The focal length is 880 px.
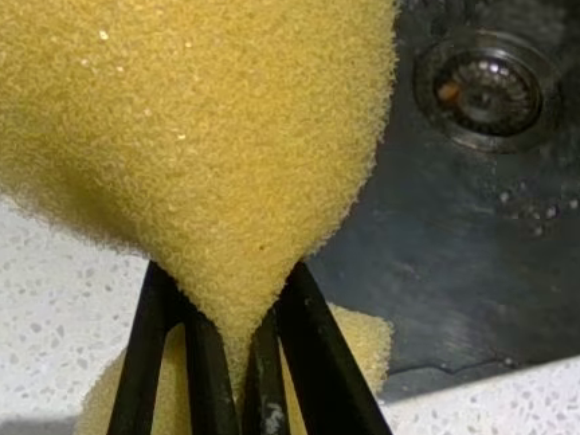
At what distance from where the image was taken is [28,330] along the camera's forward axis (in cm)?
34.3

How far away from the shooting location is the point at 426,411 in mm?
346

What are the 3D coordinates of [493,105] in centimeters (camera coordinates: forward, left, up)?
(72.2, -15.5, 8.6)

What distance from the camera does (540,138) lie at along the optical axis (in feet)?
2.33

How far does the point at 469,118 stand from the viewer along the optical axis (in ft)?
2.33

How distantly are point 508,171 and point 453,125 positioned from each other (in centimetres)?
5.5

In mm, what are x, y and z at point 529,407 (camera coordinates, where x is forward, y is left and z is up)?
(352, -92, -75)

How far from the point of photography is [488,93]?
728 mm

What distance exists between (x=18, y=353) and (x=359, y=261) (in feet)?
1.11

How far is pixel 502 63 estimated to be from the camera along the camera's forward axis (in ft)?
2.45

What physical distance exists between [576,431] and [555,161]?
1.251 feet

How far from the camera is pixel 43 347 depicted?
0.34m

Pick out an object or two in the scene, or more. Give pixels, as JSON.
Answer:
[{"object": "yellow sponge", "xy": [153, 43]}]

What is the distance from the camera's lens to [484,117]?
2.342ft
